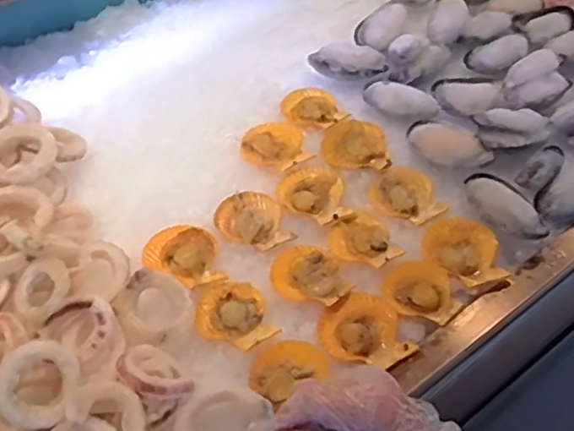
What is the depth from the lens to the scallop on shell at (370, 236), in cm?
55.8
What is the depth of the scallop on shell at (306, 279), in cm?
53.3
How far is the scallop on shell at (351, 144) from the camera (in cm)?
62.4
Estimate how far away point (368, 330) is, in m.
0.49
